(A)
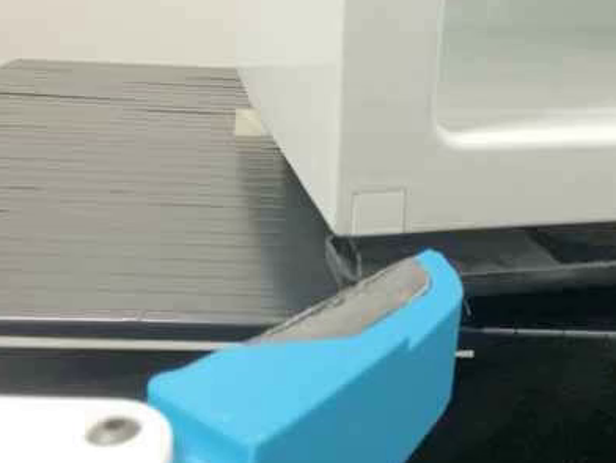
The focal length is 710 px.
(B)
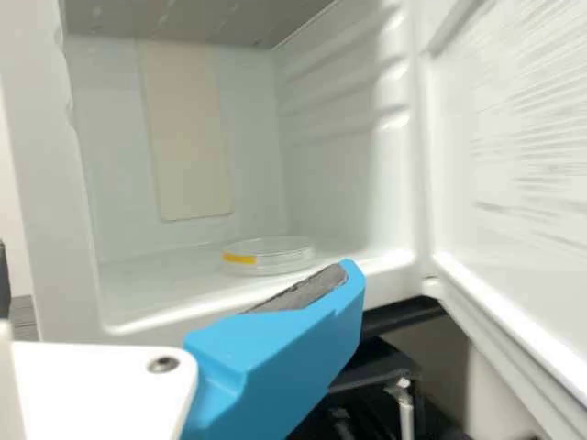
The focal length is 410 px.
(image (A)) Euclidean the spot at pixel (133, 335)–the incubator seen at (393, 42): 148 mm.
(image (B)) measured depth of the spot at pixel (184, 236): 543 mm.
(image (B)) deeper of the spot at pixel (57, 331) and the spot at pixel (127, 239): The spot at pixel (127, 239).
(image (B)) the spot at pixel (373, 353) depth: 369 mm.
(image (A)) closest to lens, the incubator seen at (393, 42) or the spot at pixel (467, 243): The incubator seen at (393, 42).
